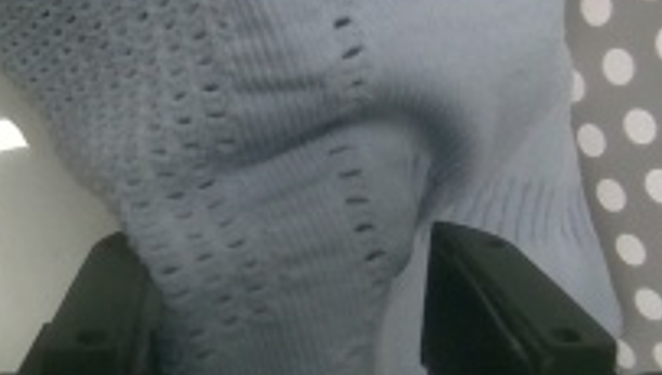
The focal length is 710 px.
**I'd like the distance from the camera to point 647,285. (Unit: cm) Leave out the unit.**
19.1

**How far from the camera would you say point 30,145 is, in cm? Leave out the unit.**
18.2

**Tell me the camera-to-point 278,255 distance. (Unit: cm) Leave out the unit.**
8.8

